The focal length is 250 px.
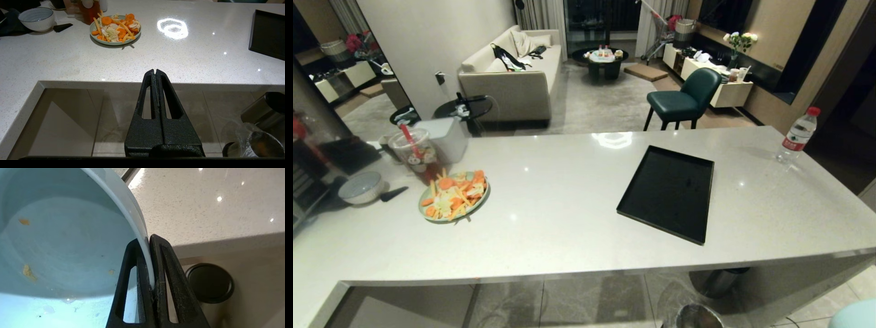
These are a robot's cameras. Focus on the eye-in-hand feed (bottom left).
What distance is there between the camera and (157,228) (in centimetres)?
48.1

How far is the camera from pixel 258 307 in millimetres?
914

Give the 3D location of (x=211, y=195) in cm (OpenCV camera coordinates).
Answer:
(14.8, -11.2, 55.1)

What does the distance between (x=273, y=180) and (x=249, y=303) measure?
0.551m

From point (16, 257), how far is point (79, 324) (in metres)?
0.080

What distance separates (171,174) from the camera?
0.613 meters

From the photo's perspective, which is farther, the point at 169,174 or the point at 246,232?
the point at 169,174

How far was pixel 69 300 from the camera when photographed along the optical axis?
0.214 m

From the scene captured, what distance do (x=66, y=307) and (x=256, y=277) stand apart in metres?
0.838

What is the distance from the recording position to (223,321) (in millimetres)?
1235

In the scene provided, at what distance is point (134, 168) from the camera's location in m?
0.635

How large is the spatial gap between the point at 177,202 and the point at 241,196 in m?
0.138

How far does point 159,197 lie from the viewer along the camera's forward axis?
0.551 metres

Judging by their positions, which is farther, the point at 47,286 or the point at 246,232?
the point at 246,232

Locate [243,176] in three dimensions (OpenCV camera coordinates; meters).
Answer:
(0.234, -0.166, 0.598)

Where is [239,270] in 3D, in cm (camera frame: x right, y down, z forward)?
(38.8, 9.2, 102.2)

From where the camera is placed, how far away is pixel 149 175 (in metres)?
0.613

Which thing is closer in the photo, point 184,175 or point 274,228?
point 274,228

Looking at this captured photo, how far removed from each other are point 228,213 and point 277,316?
49.3 cm

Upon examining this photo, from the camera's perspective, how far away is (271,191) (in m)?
0.556

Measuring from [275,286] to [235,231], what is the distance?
43.4 centimetres

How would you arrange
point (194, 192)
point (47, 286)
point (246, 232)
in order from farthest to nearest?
point (194, 192), point (246, 232), point (47, 286)

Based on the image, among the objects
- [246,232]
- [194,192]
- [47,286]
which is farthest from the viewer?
[194,192]
